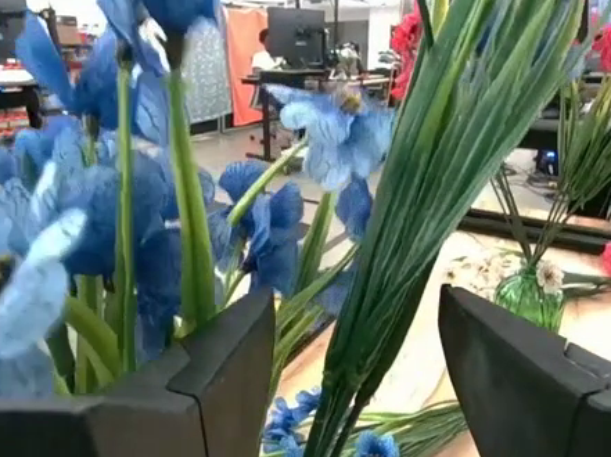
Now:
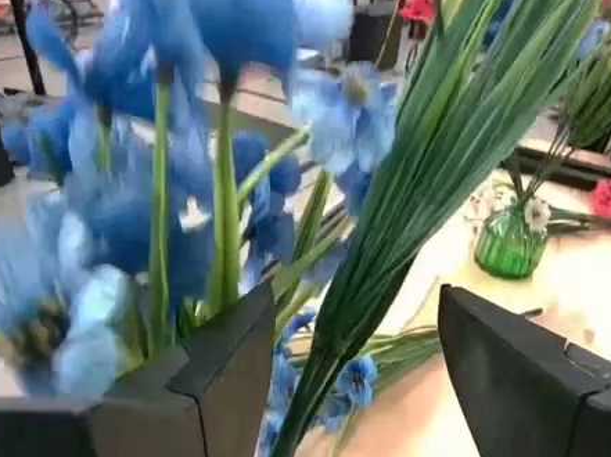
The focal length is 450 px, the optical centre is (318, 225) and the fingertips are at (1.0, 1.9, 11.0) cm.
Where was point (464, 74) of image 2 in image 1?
[458, 85]
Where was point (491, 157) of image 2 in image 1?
[494, 158]
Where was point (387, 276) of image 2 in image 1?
[400, 291]
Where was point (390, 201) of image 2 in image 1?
[395, 216]
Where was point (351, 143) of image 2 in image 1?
[346, 150]
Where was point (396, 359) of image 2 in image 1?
[420, 438]
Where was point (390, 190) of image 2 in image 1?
[394, 205]
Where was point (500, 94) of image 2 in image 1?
[498, 91]
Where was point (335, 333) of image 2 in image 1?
[349, 365]
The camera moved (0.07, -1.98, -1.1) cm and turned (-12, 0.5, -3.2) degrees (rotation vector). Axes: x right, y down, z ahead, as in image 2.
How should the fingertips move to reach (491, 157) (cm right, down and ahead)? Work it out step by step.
Match in image 1: (494, 158)
Lens distortion: small
Without the rotation = (494, 158) rotated by (12, -0.5, 3.2) degrees = (505, 68)
Parallax in y = 68 − 157 = -89 px
Pixels from centre = 68 − 225 = -157 px
Depth = (focal length × move down − pixels from centre × move ahead) ÷ parallax = (450 × (-1.98) − (-157) × (-1.1)) ÷ (-89) = (-891 − 172.7) ÷ (-89) = -1063.7 ÷ (-89) = 12.0 cm
Right of the camera = (x − centre x) × depth ÷ focal length = (491 − 318) × 12.0 ÷ 450 = 4.6 cm
Down from the camera = (y − centre y) × depth ÷ focal length = (157 − 225) × 12.0 ÷ 450 = -1.8 cm
Offset = (right, down, depth) − fingertips = (4.6, -1.8, 12.0) − (1.0, 1.9, 11.0) = (3.6, -3.7, 1.0) cm
Between the fingers? no
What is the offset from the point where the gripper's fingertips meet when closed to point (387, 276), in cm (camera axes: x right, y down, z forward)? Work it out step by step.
Match in image 1: (400, 291)
Lens distortion: small
Without the rotation = (400, 291) rotated by (12, -0.5, 3.2) degrees = (394, 201)
Parallax in y = 201 − 276 = -75 px
Pixels from centre = 201 − 225 = -24 px
Depth = (focal length × move down − pixels from centre × move ahead) ÷ parallax = (450 × (-1.98) − (-24) × (-1.1)) ÷ (-75) = (-891 − 26.4) ÷ (-75) = -917.4 ÷ (-75) = 12.2 cm
Right of the camera = (x − centre x) × depth ÷ focal length = (387 − 318) × 12.2 ÷ 450 = 1.9 cm
Down from the camera = (y − centre y) × depth ÷ focal length = (276 − 225) × 12.2 ÷ 450 = 1.4 cm
Offset = (right, down, depth) − fingertips = (1.9, 1.4, 12.2) − (1.0, 1.9, 11.0) = (0.9, -0.5, 1.2) cm
Between the fingers? maybe
